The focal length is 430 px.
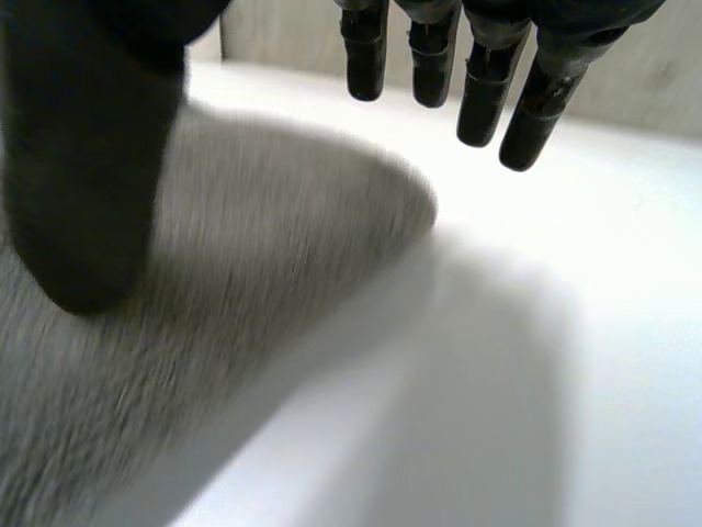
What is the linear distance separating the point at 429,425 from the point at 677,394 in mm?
145

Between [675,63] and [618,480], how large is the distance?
0.538 m

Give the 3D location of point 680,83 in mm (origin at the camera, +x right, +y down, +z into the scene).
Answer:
(408, -215, 524)

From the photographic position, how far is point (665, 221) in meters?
0.380

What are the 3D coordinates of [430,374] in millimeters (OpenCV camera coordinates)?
(46, 64, 240)

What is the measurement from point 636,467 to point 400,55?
2.212 feet

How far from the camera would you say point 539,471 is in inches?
7.83

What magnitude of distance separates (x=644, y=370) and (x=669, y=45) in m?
0.463

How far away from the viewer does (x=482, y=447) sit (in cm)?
20.7

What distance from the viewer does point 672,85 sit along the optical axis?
20.77 inches

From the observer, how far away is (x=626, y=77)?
0.547m

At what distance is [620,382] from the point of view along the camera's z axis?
244mm

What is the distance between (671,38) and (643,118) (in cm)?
9.4

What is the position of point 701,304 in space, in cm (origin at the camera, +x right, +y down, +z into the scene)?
(24.6, 3.1, 29.7)

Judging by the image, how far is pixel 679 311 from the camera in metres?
0.292

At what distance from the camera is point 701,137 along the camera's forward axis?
0.541 m

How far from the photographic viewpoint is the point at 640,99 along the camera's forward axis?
0.554m
